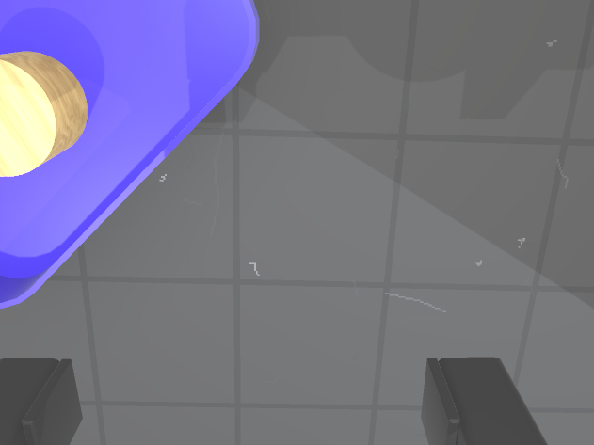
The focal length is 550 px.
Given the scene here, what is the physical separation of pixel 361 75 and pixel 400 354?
0.114m

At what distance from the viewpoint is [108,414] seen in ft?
0.776

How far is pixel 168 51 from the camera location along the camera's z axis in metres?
0.182

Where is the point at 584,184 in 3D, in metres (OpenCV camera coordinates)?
(0.106, -0.014, 0.203)

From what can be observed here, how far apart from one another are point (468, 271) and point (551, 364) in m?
0.059

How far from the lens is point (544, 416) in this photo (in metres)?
0.240

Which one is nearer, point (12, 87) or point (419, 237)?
point (12, 87)

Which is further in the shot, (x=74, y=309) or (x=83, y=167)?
(x=74, y=309)

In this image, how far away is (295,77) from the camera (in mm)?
188

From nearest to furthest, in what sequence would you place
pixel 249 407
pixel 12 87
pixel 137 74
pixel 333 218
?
pixel 12 87 → pixel 137 74 → pixel 333 218 → pixel 249 407

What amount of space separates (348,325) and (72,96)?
132mm

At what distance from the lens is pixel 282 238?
0.686 feet

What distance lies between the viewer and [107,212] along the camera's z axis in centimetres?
18.0

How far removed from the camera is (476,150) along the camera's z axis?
198 millimetres

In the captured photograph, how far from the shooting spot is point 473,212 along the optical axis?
20.6cm

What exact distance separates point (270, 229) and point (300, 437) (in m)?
0.100

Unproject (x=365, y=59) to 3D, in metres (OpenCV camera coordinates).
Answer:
(0.023, -0.055, 0.186)
